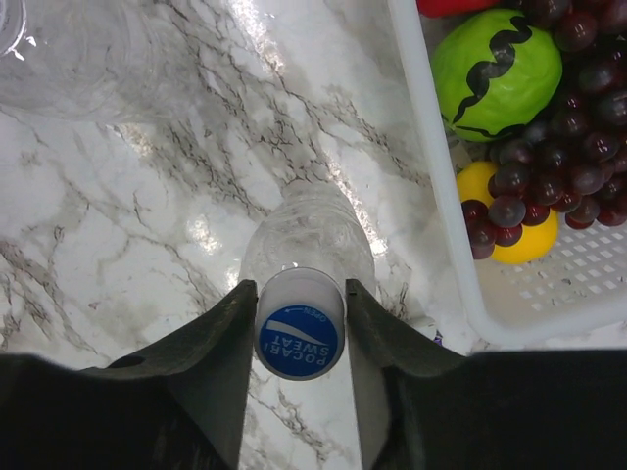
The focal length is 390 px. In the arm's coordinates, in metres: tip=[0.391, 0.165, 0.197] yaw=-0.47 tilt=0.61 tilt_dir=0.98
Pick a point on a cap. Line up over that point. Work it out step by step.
Cap: at (301, 307)
Where the gripper would land: (300, 287)
Offset right in the image ≈ 0.000 m
Offset up in the image ≈ 0.005 m, after correcting for the viewing angle (in raw pixels, the point is below the landing spot)
Image right, in the arm's axes = (cos(yaw), sin(yaw)) = (cos(-0.47), sin(-0.47)) = (0.892, -0.453)
Image up, in the arm's axes = (-sin(yaw), cos(yaw)) = (0.453, 0.892)
Move = offset right × image right + offset up × image up = 0.000 × (0.892, -0.453) + 0.005 × (0.453, 0.892) = (0.002, 0.004) m
Goal = tip + move = (0.391, 0.165) + (0.002, 0.004) = (0.393, 0.169) m
Length of the move = √(0.002² + 0.004²) = 0.004 m
Lined up already (within 0.02 m)? 0.004 < 0.02, so yes
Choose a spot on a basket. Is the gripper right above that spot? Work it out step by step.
Basket: at (569, 293)
Where the gripper would land: (300, 287)
Offset right in the image ≈ 0.194 m
Offset up in the image ≈ -0.052 m
Image right, in the arm's axes = (cos(yaw), sin(yaw)) = (cos(-0.47), sin(-0.47)) = (0.892, -0.453)
Image up, in the arm's axes = (-sin(yaw), cos(yaw)) = (0.453, 0.892)
Move = offset right × image right + offset up × image up = 0.194 × (0.892, -0.453) + (-0.052) × (0.453, 0.892) = (0.149, -0.134) m
Goal = tip + move = (0.391, 0.165) + (0.149, -0.134) = (0.540, 0.031) m
Length of the move = √(0.149² + (-0.134)²) = 0.200 m
Lined up (within 0.02 m)? 0.200 ≥ 0.02, so no
